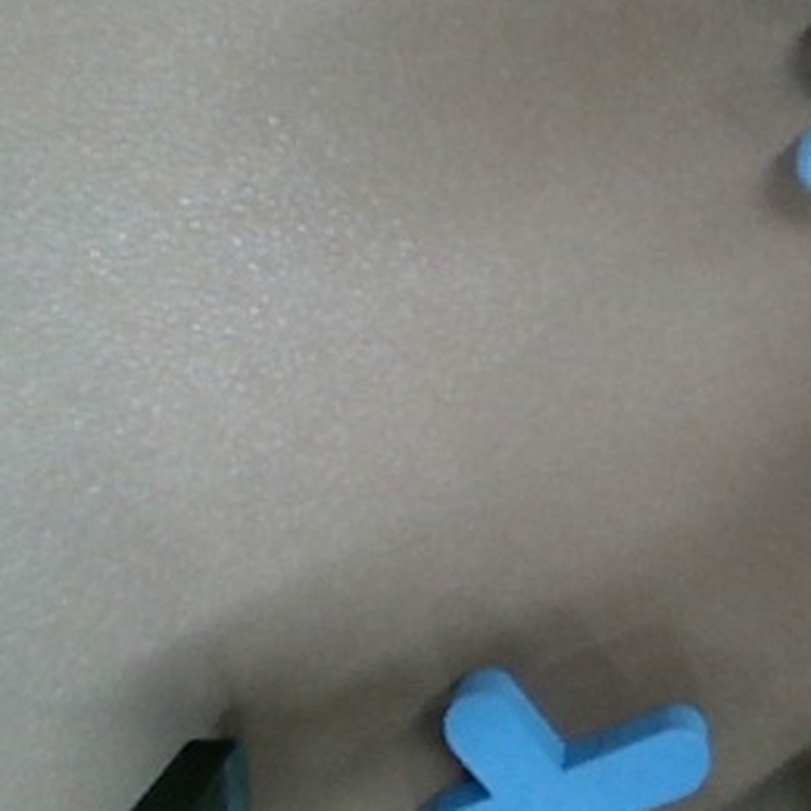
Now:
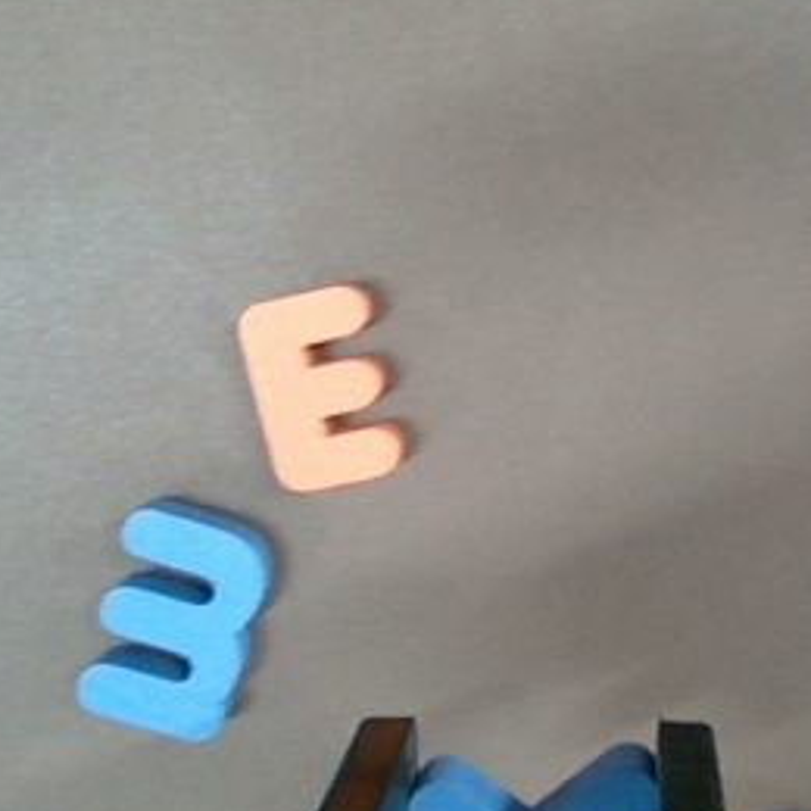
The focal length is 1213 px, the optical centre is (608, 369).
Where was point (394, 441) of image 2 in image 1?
out of view
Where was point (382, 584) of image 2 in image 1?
out of view
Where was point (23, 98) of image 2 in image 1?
out of view
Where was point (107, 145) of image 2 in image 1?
out of view
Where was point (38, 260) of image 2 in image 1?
out of view
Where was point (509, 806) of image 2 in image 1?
moved
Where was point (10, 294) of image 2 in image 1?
out of view
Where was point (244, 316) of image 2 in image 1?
out of view
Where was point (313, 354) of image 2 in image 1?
out of view
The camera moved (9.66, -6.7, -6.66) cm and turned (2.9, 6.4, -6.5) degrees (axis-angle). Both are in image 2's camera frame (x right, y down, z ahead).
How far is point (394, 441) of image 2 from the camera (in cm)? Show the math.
Match in image 1: out of view, so can't triangulate
Depth by eye ≈ 19.6 cm
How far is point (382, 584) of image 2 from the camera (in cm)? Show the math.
Match in image 1: out of view, so can't triangulate
Depth by eye ≈ 20.7 cm
